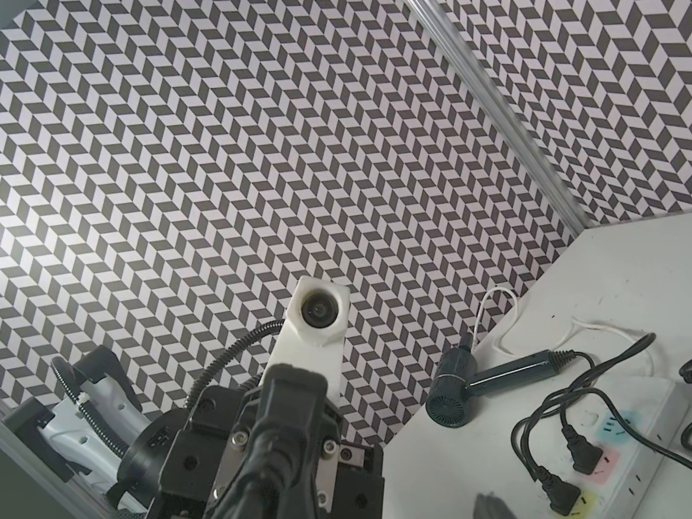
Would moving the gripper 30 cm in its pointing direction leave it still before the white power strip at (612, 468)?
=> no
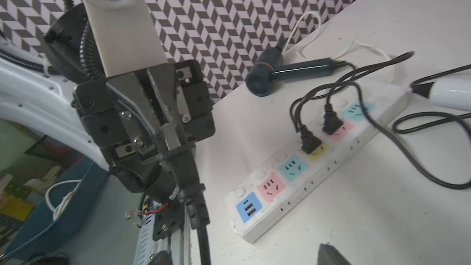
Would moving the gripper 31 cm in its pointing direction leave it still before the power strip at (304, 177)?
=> no
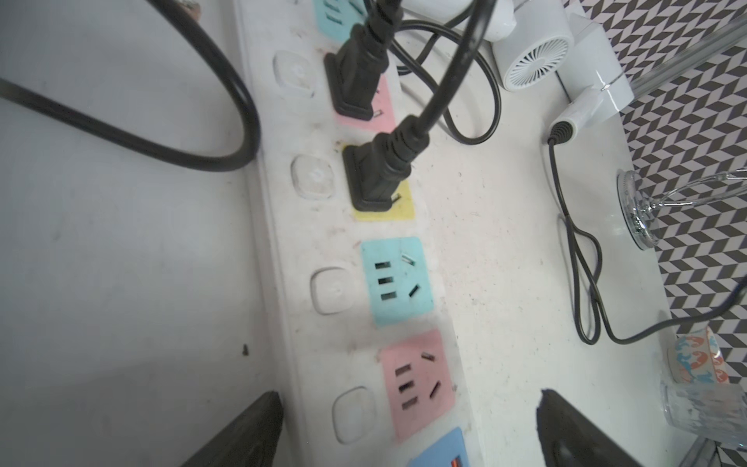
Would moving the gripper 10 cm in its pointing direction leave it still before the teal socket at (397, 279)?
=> no
